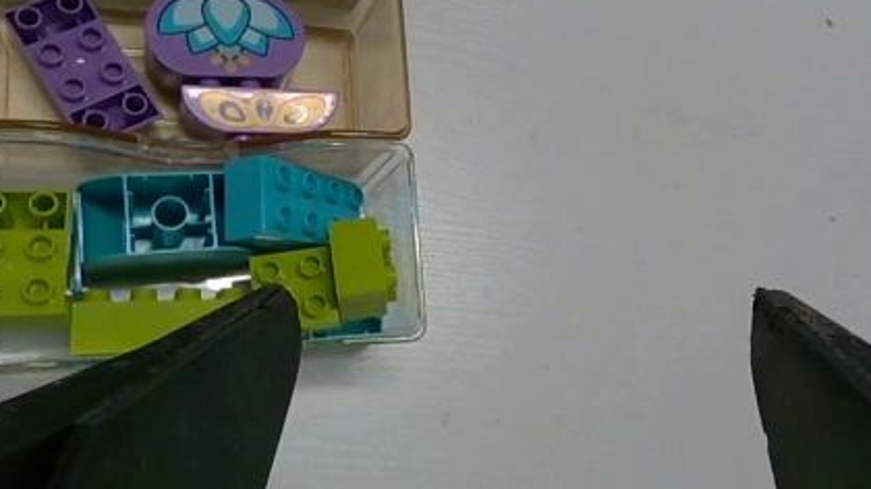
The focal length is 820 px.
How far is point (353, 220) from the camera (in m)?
0.325
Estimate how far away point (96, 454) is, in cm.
8.4
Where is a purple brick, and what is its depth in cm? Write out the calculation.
Position in the image: (90, 77)
Edges: (44, 88), (117, 42)
Apparent size = sqrt((117 - 44)^2 + (88 - 42)^2) = 86 px
Physical size: about 3.3 cm
Distance = focal length * physical size / apparent size = 820 * 3.3 / 86 = 31.5 cm
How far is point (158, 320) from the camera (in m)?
0.304
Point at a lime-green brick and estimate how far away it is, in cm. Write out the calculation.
Position in the image: (301, 270)
Edges: (288, 252), (301, 325)
Apparent size = sqrt((301 - 288)^2 + (325 - 252)^2) = 74 px
Physical size: about 3.0 cm
Distance = focal length * physical size / apparent size = 820 * 3.0 / 74 = 33.2 cm
